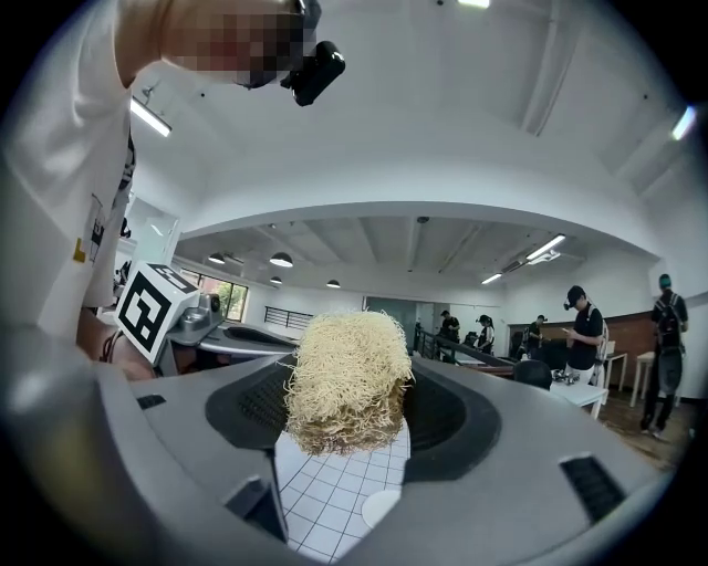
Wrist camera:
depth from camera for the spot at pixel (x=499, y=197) 83.8 cm
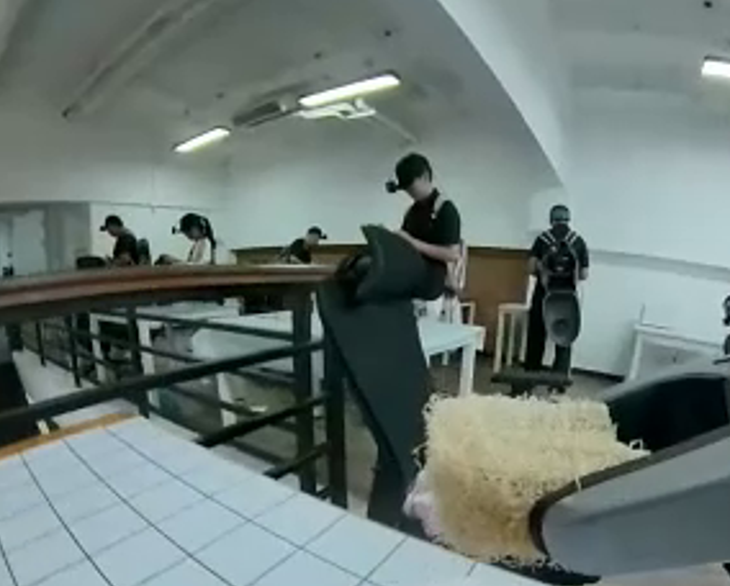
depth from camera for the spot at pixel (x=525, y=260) 346.7 cm
